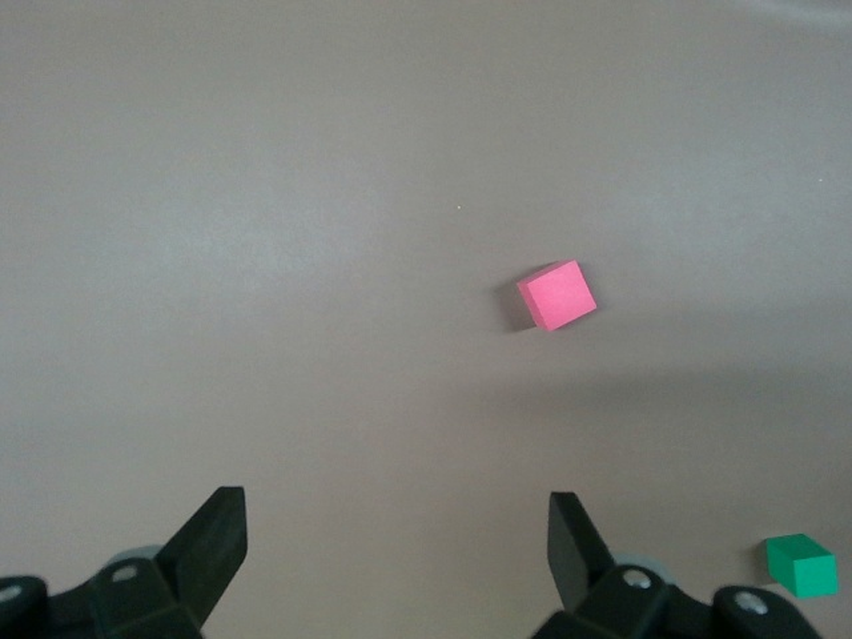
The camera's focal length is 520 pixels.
1. Would a gripper entering from the right border of the photo reach the pink cube at (557, 296) sooner than one entering from the left border?
[A] yes [B] no
[A]
2. In pixel coordinates where y counts downward from the top row, which of the green cube at (803, 566) or the pink cube at (557, 296) has the smaller y value?
[A] the green cube [B] the pink cube
[B]
3. If this photo were turned upside down, would the pink cube at (557, 296) show up to the left or right of the green cube at (803, 566)?
[A] right [B] left
[A]
